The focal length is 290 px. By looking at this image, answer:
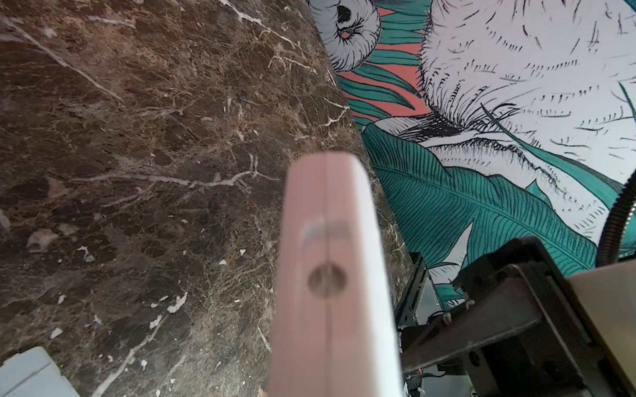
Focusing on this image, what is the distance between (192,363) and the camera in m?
0.261

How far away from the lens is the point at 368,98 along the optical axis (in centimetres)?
76.8

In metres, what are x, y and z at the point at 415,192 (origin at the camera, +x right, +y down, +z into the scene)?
(0.262, -0.014, 0.763)

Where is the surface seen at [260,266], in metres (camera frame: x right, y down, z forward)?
(-0.065, 0.076, 0.352)

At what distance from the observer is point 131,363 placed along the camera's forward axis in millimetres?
229

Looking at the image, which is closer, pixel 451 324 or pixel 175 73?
pixel 451 324

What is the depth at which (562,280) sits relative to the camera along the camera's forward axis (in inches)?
5.19

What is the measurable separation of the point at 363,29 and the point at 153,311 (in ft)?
2.363

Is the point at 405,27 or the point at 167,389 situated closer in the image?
the point at 167,389

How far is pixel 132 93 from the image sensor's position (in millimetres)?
300

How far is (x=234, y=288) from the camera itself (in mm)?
316

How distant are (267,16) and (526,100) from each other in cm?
54.5

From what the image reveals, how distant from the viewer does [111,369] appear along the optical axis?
0.720ft

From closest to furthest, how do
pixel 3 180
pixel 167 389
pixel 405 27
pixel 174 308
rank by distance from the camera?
1. pixel 3 180
2. pixel 167 389
3. pixel 174 308
4. pixel 405 27

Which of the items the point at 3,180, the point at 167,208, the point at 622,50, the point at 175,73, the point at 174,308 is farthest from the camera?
the point at 622,50

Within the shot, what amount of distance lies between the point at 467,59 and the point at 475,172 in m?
0.240

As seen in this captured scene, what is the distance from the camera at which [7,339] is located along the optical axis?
188 mm

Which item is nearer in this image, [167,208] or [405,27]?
[167,208]

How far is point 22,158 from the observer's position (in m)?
0.223

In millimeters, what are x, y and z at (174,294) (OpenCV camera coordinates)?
(-124, 80, 268)

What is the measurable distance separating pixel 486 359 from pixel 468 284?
38 mm

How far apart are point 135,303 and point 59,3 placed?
247 mm

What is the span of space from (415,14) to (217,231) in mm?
641
